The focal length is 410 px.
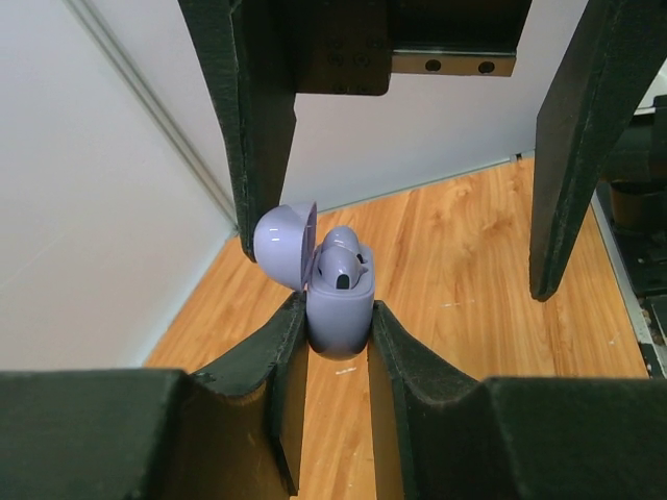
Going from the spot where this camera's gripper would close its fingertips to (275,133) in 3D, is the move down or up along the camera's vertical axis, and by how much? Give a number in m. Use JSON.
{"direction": "up", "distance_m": 0.061}

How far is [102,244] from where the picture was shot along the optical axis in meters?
0.713

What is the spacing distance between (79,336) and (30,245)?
16.0 cm

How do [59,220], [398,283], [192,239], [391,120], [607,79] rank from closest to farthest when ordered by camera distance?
[607,79] → [398,283] → [59,220] → [391,120] → [192,239]

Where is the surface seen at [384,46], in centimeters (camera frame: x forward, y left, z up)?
(14.5, -1.6, 7.4)

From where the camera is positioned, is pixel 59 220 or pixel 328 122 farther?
pixel 328 122

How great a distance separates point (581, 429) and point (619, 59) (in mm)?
102

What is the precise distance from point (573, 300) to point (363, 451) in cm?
26.4

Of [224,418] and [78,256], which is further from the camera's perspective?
[78,256]

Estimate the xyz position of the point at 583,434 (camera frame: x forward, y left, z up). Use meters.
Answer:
(0.030, -0.018, -0.014)

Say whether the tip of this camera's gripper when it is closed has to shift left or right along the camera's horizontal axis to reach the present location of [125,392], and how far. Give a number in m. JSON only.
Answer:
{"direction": "left", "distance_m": 0.017}

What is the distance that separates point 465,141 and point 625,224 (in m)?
0.380

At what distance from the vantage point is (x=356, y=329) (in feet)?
0.382

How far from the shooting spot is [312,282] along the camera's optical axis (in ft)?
0.386

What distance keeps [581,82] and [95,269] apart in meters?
0.763

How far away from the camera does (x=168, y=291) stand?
81.4 centimetres

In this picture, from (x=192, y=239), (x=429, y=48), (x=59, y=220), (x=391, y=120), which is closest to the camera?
(x=429, y=48)

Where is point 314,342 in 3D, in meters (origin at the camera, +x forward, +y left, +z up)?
(0.120, 0.008, -0.026)

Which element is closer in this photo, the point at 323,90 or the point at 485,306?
the point at 323,90

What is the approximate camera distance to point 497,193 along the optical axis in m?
0.615

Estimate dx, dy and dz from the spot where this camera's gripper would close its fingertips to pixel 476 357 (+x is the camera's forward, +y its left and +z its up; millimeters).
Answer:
(269, -142, -89)

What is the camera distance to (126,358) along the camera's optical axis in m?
0.711

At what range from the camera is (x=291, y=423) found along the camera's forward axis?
3.81 inches

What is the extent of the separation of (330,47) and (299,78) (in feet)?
0.068

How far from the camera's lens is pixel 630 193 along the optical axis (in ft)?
1.323

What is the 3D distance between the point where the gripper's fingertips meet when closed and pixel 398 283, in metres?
0.420

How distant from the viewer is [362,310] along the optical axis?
11.5 cm
